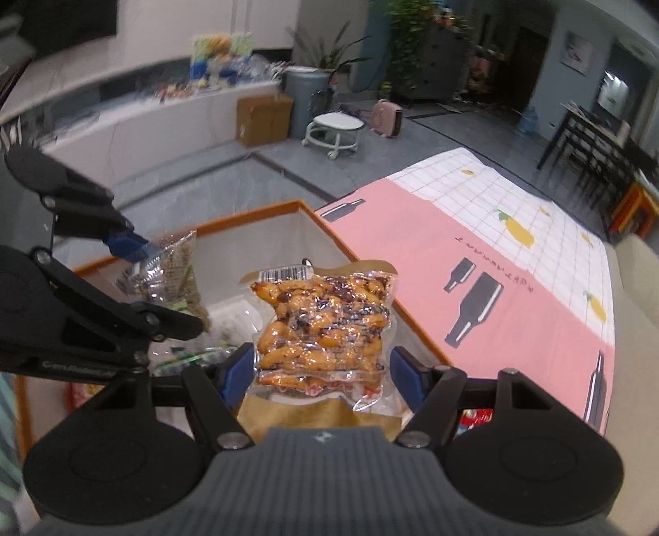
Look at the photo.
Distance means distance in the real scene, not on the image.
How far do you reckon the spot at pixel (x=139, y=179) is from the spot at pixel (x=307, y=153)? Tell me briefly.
Around 0.860 m, point to point.
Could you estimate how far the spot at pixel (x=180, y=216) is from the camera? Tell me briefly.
The camera is 1.052 m from the spot at pixel (x=180, y=216).
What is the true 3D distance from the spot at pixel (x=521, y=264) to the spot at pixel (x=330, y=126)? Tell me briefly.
Best guess: 1.228 m.
